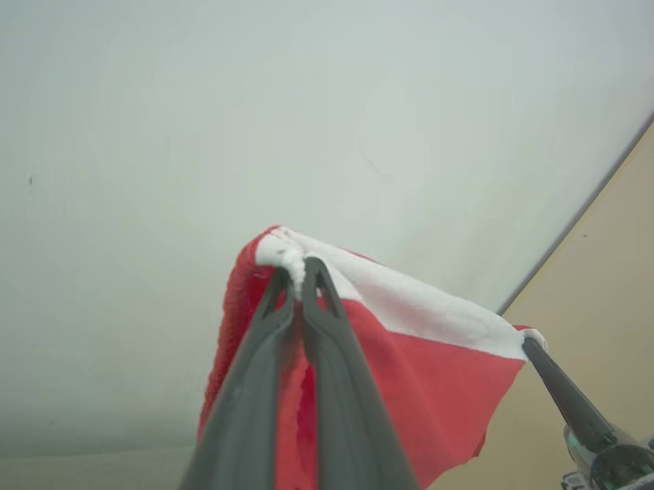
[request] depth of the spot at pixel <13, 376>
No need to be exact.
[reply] 36 cm
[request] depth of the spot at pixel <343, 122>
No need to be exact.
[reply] 45 cm
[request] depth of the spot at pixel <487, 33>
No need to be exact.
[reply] 50 cm
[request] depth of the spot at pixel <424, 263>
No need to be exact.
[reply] 65 cm
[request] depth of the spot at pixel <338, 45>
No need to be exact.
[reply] 40 cm
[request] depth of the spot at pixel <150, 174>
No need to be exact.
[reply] 37 cm
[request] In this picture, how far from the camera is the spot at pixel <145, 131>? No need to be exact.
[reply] 34 cm
